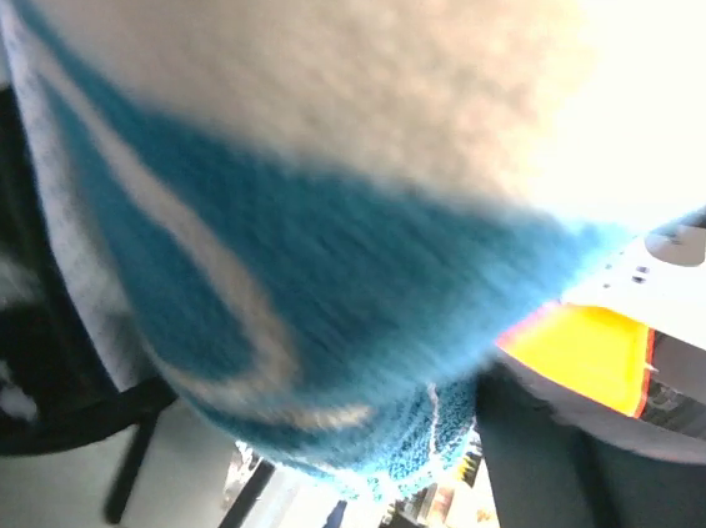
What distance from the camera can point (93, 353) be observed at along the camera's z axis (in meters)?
0.099

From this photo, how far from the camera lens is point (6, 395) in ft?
0.270

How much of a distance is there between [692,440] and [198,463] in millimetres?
89

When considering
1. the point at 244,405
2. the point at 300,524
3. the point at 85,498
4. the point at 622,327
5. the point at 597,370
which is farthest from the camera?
the point at 622,327

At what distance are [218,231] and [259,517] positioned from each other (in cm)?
29.8

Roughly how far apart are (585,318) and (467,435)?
84.7cm

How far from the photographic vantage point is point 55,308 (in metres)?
0.085

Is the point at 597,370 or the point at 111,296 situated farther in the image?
the point at 597,370

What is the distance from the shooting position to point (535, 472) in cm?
8.3

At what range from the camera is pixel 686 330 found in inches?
16.78

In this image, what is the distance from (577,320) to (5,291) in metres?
0.916

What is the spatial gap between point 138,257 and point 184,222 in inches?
0.53

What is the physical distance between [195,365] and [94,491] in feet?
0.082

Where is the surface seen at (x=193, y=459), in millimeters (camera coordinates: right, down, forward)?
(-32, 39, 95)

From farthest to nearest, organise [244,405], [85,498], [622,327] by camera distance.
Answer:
1. [622,327]
2. [244,405]
3. [85,498]

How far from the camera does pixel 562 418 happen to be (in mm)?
81

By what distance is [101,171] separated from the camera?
65 millimetres

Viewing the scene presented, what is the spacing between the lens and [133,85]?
5.5cm

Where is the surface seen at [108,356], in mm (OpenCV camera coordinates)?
(-52, 20, 103)

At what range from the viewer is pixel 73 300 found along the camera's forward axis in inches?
3.46

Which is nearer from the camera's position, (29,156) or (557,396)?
(29,156)

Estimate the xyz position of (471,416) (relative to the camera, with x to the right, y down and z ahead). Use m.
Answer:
(0.030, 0.038, 0.121)

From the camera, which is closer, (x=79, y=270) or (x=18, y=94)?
(x=18, y=94)
